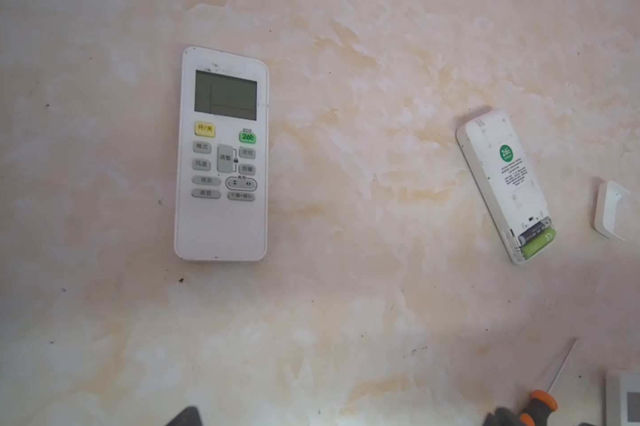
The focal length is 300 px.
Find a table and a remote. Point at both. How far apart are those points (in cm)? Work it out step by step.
Table: at (367, 311), depth ~ 22.7 cm
Remote: at (505, 180), depth ~ 26.4 cm
Gap across the image ~ 16.1 cm
Depth gap = 26.4 - 22.7 = 3.7 cm
Distance = sqrt(gap across the image**2 + depth gap**2) = sqrt(16.1**2 + 3.7**2) = 16.5 cm
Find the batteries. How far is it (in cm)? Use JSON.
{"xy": [538, 240], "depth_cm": 27.2}
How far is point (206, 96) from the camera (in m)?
0.193
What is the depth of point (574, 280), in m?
0.300
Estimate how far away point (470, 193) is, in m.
0.272
